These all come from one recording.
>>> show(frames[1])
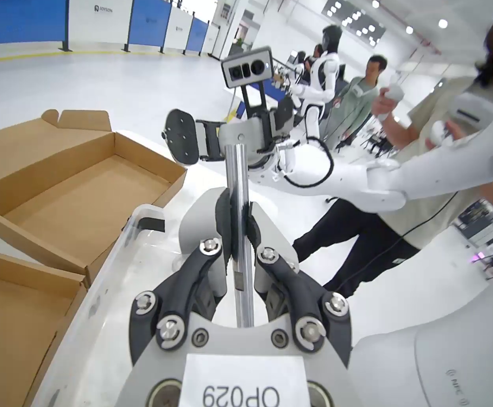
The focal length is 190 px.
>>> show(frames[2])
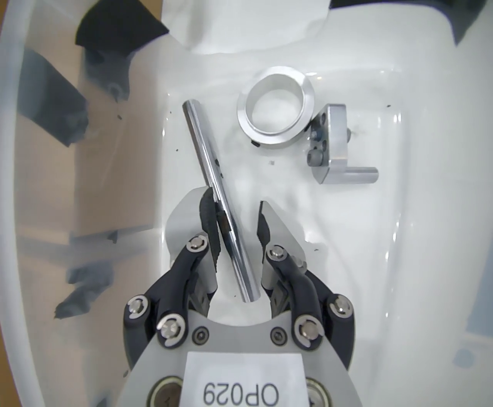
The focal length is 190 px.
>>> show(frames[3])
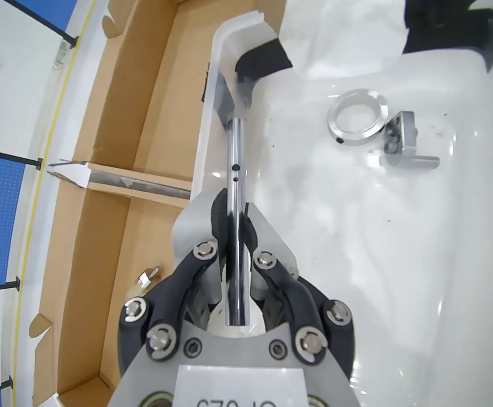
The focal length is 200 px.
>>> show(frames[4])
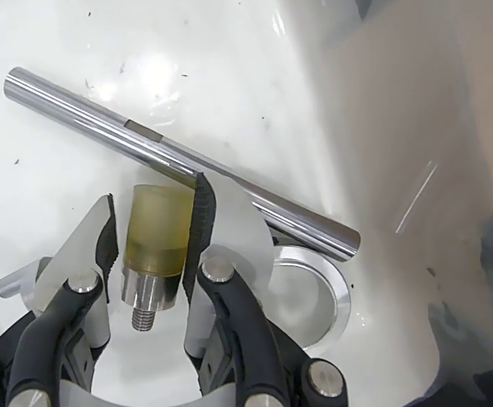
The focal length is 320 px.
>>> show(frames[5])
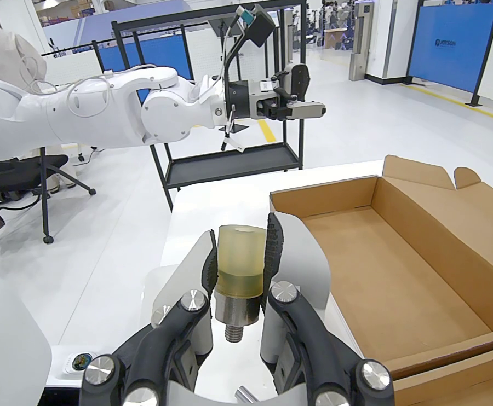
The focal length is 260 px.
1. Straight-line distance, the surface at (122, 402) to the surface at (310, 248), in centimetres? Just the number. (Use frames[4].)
11.8
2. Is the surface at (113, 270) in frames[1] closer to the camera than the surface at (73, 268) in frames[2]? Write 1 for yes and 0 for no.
0
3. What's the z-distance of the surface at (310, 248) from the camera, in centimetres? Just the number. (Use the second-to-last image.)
14.8
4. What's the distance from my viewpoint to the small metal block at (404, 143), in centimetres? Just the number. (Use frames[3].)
16.0
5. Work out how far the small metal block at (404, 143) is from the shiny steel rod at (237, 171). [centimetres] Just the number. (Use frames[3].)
13.4
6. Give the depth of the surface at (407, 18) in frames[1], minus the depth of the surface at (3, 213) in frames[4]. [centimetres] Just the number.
396.4
